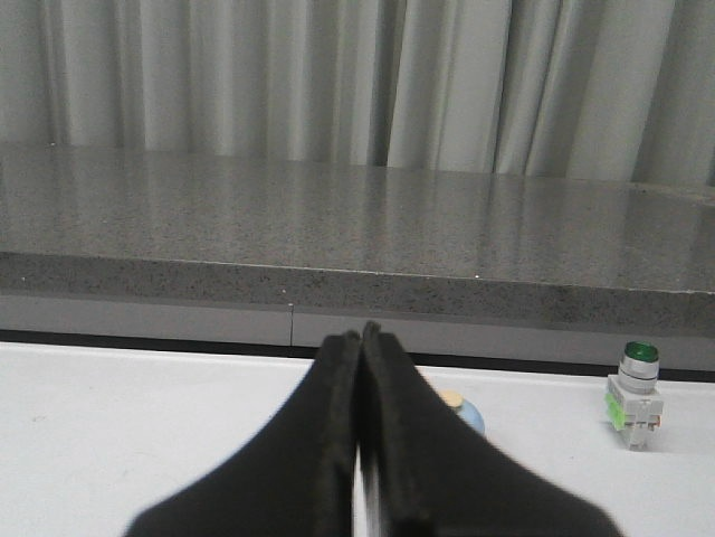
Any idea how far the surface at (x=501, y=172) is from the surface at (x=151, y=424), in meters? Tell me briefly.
Measured point to point, the surface at (x=501, y=172) and the surface at (x=151, y=424) are 0.863 m apart.
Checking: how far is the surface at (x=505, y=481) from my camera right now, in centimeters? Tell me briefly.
The z-distance from the camera to the surface at (x=505, y=481) is 6.5 cm.
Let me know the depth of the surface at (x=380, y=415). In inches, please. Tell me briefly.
Relative to the camera, the surface at (x=380, y=415) sits at a depth of 3.4 in.
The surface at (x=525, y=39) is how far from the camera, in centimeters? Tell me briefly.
From the viewpoint of this photo, the surface at (x=525, y=39) is 102.3 cm away.
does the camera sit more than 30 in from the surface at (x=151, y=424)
No.
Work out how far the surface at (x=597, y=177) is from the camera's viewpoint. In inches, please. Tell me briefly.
Along the camera's viewing axis, the surface at (x=597, y=177) is 44.6 in out.
